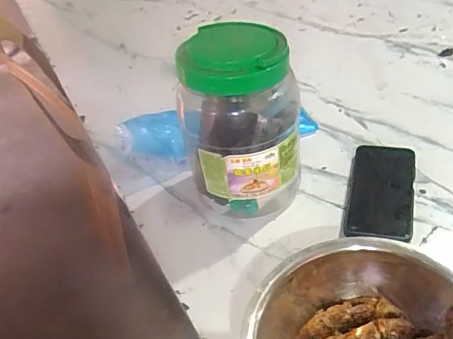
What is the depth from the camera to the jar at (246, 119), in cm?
53.6
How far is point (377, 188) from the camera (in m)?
0.571
